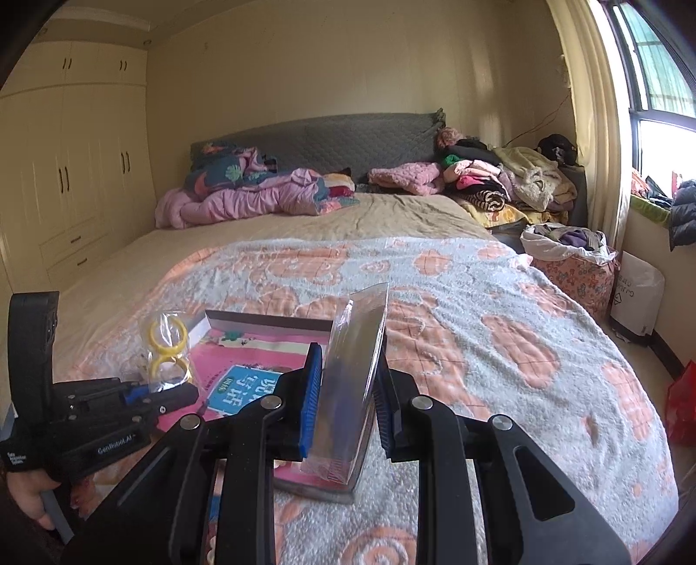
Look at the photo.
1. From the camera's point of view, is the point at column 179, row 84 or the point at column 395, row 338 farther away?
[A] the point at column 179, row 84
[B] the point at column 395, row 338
[A]
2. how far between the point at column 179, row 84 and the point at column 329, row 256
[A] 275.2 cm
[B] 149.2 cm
[A]
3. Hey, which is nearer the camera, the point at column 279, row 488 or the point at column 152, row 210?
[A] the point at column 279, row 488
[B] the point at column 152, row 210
[A]
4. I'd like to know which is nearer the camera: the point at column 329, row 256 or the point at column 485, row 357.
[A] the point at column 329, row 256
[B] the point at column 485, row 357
[B]
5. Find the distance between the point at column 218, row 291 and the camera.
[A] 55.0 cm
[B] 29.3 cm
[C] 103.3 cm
[A]
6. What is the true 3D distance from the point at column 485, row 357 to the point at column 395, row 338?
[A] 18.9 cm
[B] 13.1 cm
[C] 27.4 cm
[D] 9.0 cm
[B]
